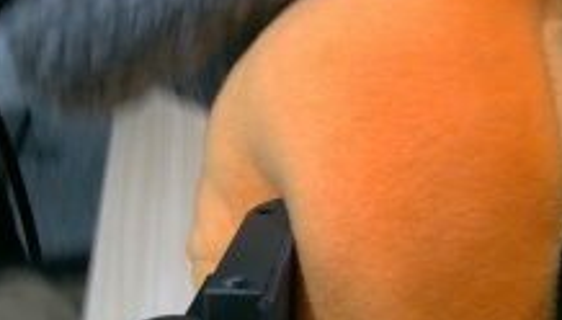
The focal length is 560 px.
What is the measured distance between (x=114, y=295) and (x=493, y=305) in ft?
0.627

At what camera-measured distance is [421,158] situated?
7.5 cm

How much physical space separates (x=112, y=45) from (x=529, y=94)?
0.085 m

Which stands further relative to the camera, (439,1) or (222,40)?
(222,40)

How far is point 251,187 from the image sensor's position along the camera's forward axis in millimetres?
100

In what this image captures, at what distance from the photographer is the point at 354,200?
0.077m

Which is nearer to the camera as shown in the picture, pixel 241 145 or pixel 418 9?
pixel 418 9

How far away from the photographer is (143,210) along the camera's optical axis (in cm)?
26.6

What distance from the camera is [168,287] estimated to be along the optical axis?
233 mm

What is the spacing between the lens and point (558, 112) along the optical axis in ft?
0.252

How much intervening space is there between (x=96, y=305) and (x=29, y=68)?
5.20 inches

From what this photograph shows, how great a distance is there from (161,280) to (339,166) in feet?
0.573

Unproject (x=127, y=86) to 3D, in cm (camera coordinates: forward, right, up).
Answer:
(12.9, -3.3, 1.6)

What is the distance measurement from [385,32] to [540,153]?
27 mm

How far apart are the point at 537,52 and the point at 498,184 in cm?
2.0

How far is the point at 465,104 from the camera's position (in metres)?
0.075

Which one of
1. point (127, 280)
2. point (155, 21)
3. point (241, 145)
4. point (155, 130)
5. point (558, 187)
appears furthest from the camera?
point (155, 130)

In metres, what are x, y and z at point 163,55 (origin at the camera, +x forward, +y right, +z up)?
(0.124, -0.024, 0.022)

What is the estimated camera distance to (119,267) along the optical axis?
0.245 metres

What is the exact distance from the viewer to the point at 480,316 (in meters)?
0.073

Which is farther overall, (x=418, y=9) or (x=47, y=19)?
(x=47, y=19)

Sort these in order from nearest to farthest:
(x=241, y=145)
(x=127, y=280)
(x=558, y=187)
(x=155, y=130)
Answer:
(x=558, y=187)
(x=241, y=145)
(x=127, y=280)
(x=155, y=130)

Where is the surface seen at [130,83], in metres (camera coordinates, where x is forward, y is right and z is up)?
(0.129, -0.032, 0.016)
